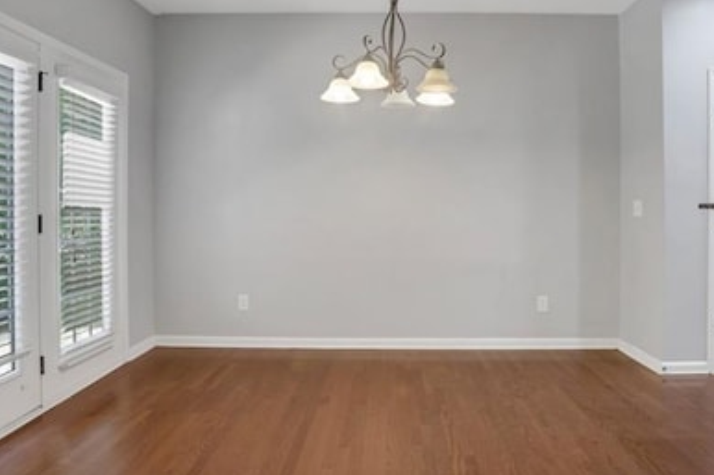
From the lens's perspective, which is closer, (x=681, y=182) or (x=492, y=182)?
(x=681, y=182)

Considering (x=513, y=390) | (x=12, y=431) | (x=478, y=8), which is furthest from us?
(x=478, y=8)

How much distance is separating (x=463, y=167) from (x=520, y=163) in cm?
48

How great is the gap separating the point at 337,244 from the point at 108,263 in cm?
174

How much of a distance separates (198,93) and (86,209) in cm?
145

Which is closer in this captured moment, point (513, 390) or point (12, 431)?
point (12, 431)

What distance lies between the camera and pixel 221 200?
4.64 metres

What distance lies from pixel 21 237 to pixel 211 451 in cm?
157

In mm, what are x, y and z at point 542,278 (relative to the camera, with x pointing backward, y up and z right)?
(-4515, -335, 1578)

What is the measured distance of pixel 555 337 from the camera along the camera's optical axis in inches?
178

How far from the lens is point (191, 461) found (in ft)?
8.57

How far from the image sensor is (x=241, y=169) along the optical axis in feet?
15.1

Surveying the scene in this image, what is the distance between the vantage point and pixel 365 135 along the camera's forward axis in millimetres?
4531

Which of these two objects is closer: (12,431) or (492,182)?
(12,431)

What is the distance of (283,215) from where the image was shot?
4603 mm

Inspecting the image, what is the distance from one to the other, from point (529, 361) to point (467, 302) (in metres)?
0.69

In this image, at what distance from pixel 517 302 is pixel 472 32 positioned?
7.58ft

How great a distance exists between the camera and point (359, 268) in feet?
15.1

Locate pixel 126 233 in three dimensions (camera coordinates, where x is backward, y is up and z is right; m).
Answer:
(-4.21, 0.04, -1.75)

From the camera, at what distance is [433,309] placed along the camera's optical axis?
458cm

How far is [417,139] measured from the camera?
4516mm

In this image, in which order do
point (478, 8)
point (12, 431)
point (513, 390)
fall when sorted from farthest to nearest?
point (478, 8) → point (513, 390) → point (12, 431)

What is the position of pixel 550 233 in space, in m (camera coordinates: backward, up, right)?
(-4.49, 0.04, 1.64)
